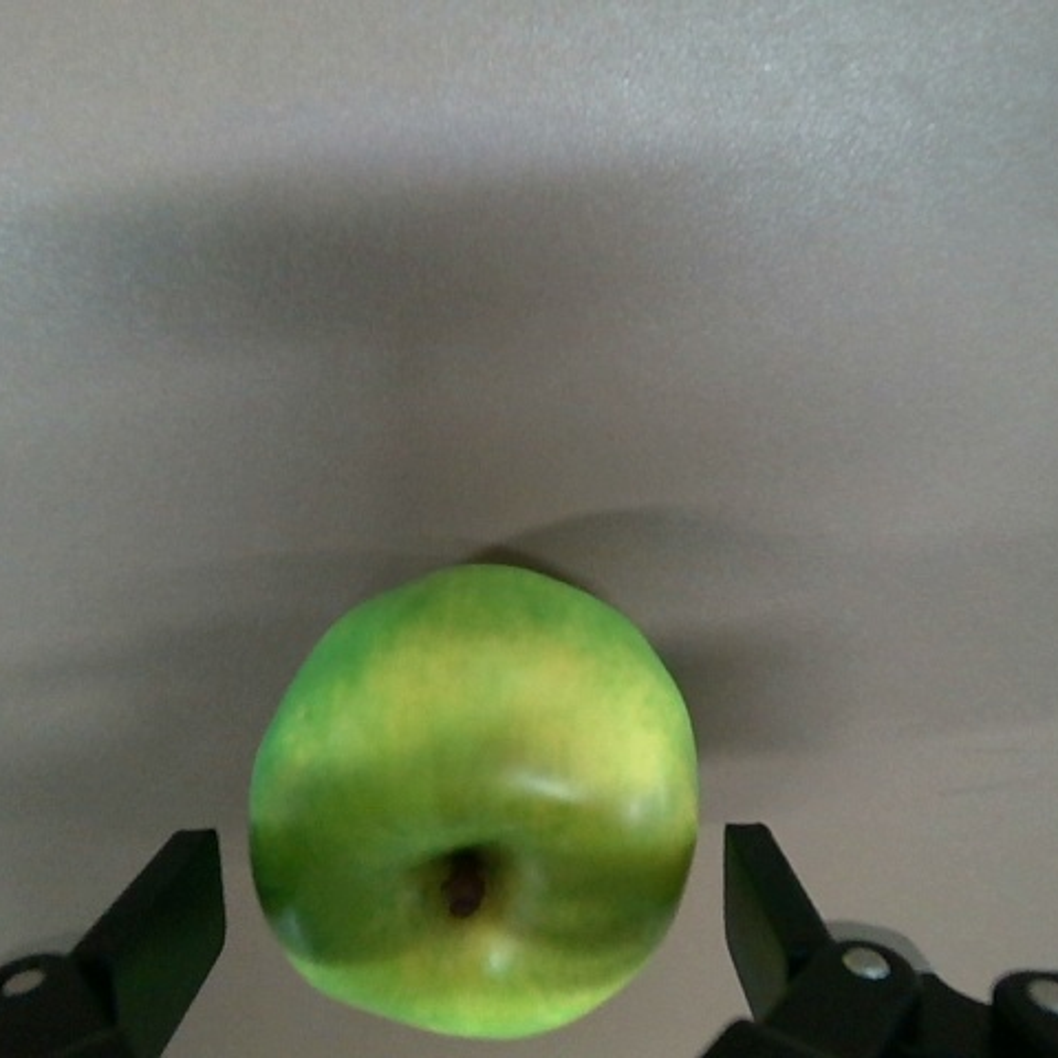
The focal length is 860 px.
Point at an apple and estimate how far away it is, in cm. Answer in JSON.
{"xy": [472, 783], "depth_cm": 12.6}
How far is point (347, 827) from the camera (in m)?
0.128
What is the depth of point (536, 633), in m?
0.138
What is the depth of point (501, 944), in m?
0.135
